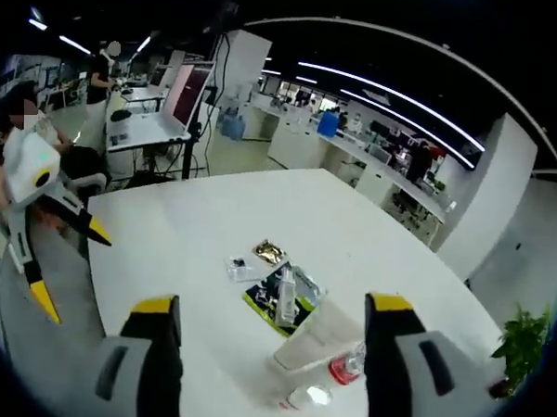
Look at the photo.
**From the camera's point of view, which is nearer: the tall bottle at (287, 299) or the spot at (295, 241)?**
tall bottle at (287, 299)

**between the spot at (250, 308) and the spot at (282, 229) which is further from camera**
spot at (282, 229)

**Depth reading at the spot at (148, 272), in cm? Number only.**
28.4

**the spot at (135, 188) further from lens than the spot at (150, 303)**
Yep

